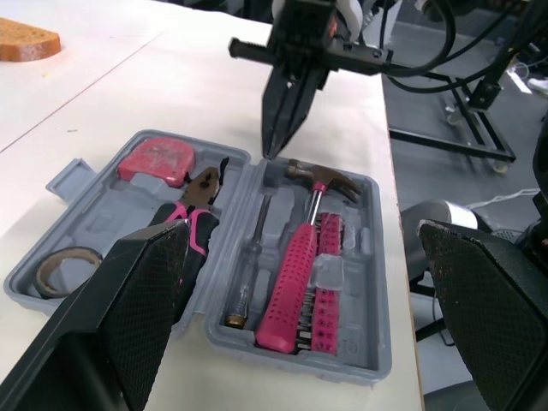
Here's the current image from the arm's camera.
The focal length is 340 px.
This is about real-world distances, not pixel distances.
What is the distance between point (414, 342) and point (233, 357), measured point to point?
12.5 cm
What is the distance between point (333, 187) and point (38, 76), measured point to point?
39.4 cm
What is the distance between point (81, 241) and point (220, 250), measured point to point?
10.2 cm
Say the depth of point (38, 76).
42.4 cm
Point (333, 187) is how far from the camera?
32.1 cm
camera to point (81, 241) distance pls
24.7 cm
